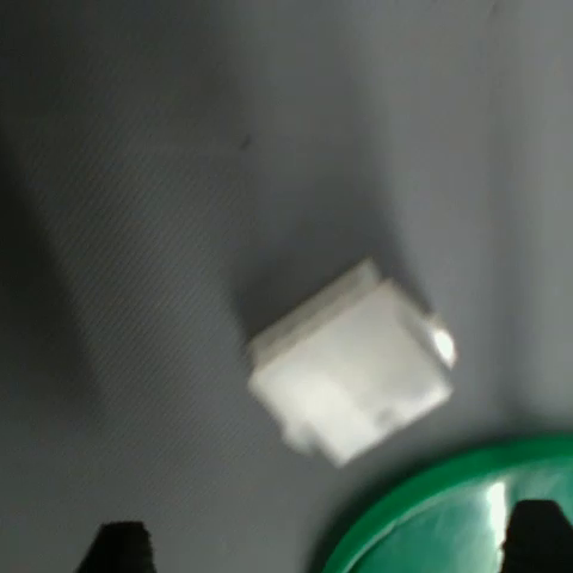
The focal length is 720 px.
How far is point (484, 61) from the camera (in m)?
0.108
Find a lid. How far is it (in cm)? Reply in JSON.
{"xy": [439, 531], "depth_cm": 14.6}
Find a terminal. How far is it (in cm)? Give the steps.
Location: (350, 364)
Endpoints: (306, 300), (398, 430)
Size in pixels = sqrt((398 - 306)^2 + (430 - 300)^2) = 159 px
Physical size: about 2.7 cm
Depth = focal length * physical size / size in pixels = 720 * 2.7 / 159 = 12.2 cm
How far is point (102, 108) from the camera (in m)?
0.105
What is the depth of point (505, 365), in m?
0.134
